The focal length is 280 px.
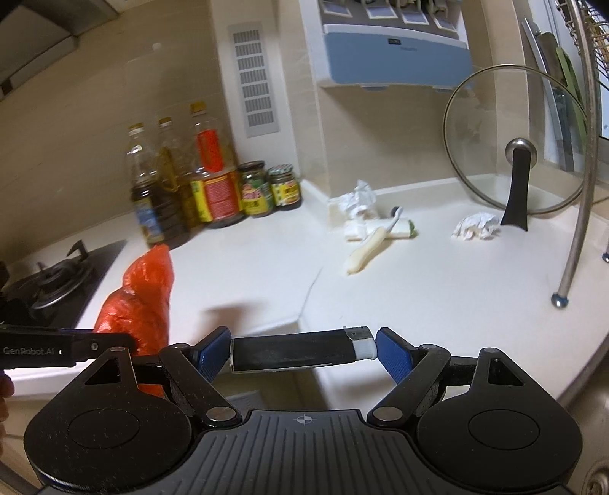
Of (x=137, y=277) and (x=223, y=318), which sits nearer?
(x=137, y=277)

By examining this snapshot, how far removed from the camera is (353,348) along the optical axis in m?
0.13

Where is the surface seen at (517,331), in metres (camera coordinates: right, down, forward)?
(0.239, 0.076, 0.242)

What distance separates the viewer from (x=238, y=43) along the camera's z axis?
50.7cm

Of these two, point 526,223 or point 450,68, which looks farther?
point 526,223

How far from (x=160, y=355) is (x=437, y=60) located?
541 millimetres

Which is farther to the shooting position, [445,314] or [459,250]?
[459,250]

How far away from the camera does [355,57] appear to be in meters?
0.33

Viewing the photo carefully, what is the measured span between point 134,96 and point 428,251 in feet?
2.70

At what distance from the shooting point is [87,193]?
0.67m

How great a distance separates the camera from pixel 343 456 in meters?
0.04

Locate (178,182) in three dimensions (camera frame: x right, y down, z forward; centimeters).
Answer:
(-27.5, -18.0, 57.6)

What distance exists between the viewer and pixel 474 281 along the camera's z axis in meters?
0.33

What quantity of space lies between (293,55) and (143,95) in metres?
0.45

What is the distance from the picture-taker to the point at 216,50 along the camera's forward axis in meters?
0.51

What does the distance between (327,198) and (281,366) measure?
1.404ft

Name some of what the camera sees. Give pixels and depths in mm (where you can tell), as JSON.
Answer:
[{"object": "counter", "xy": [438, 289], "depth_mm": 333}, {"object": "crumpled tissue", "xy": [476, 227], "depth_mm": 412}, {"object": "glass lid", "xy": [495, 126]}]

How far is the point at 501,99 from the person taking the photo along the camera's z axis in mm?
470
